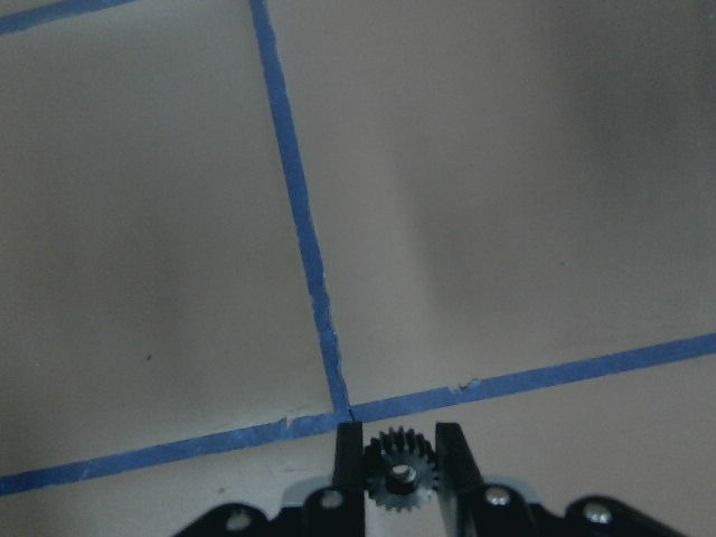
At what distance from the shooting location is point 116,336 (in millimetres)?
267

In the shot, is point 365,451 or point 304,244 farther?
point 304,244

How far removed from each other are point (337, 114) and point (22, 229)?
173 mm

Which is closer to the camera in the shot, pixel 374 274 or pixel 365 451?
pixel 365 451

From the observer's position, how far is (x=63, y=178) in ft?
0.878

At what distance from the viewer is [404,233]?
259mm

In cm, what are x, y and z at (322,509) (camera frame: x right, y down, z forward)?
(-0.8, 5.1, 11.0)

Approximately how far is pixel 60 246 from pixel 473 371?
0.220 m

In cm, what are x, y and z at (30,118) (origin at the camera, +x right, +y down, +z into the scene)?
(-17.1, -7.8, 26.8)

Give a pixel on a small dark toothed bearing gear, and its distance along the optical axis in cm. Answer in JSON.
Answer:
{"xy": [399, 478], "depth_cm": 14.6}

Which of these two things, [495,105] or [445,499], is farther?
[495,105]

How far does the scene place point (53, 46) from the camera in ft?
0.877

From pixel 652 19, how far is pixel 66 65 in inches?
11.62

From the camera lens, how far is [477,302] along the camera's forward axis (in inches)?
10.12

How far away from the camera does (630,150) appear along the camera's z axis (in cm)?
25.3

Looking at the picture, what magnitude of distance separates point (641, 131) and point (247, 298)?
0.691ft

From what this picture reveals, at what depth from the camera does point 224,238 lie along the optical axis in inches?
10.36

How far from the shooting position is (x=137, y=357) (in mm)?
266
